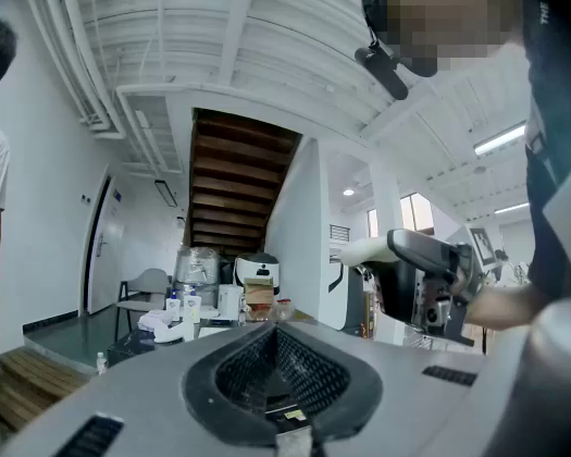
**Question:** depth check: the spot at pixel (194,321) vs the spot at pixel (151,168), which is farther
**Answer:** spot at pixel (151,168)

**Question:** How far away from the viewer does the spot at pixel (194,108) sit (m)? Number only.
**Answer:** 1.37

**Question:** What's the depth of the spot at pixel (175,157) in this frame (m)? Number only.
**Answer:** 2.33

